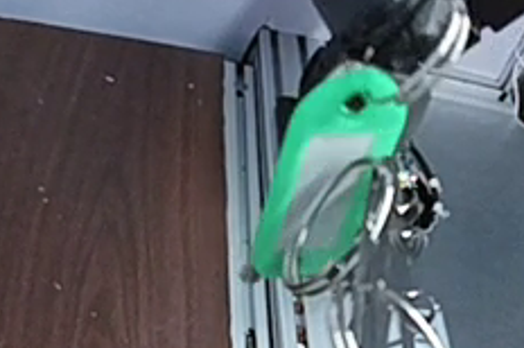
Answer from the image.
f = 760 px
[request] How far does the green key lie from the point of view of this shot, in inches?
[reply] 5
